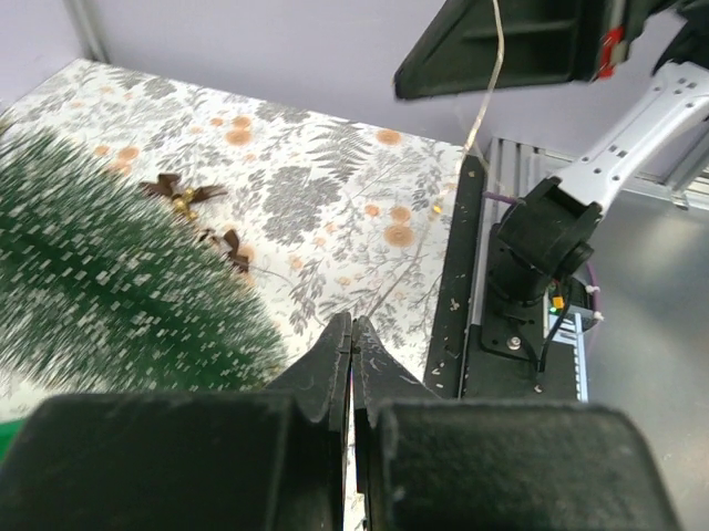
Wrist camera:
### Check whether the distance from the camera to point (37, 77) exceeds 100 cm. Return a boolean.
false

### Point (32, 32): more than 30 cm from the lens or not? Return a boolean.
true

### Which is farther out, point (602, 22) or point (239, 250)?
point (239, 250)

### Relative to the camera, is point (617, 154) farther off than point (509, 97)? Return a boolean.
false

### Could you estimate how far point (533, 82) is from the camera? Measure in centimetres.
20.0 cm

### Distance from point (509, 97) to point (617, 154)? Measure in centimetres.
30.4 cm

